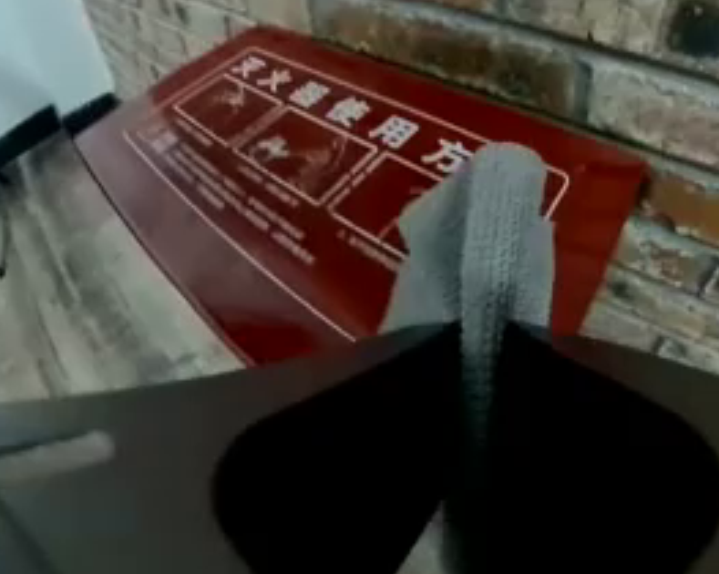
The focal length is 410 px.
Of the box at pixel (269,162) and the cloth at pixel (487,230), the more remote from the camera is the box.
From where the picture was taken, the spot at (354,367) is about eight centimetres away.
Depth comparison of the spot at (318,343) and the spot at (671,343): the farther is the spot at (671,343).
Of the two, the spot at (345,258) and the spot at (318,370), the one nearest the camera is the spot at (318,370).
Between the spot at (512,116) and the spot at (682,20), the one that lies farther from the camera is the spot at (512,116).
